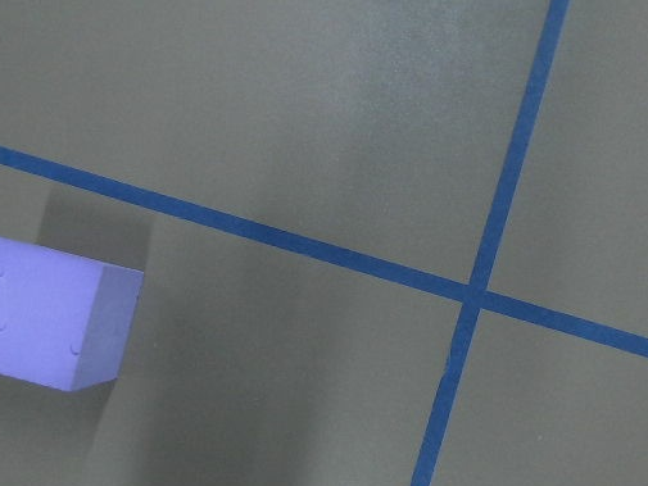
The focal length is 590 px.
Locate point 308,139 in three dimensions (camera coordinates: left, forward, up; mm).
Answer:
(9, 335, 58)

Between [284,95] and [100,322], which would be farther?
[284,95]

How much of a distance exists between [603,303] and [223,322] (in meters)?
0.207

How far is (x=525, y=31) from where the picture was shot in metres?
0.341

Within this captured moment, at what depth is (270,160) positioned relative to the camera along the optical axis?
33.4 cm

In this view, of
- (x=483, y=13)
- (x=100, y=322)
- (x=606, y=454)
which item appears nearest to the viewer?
(x=100, y=322)

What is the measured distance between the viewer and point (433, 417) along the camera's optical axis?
31.8cm

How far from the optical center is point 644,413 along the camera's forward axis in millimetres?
318

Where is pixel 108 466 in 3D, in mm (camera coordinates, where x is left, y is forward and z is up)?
(118, 316, -122)

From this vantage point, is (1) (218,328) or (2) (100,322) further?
(1) (218,328)

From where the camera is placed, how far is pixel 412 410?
0.319 meters

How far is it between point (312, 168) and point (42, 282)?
15.1cm

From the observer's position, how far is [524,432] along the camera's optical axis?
1.041ft

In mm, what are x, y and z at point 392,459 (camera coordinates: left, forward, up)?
(-37, 316, -117)

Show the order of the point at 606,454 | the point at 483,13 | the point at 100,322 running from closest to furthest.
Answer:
1. the point at 100,322
2. the point at 606,454
3. the point at 483,13

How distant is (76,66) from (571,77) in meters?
0.281

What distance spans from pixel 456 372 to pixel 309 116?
6.44 inches

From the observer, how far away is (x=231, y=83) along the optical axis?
339mm

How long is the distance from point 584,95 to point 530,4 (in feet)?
0.197

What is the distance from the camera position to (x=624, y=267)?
0.326 metres

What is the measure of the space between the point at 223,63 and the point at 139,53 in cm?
4.9

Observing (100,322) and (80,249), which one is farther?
(80,249)

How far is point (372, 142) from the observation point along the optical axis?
0.335 m
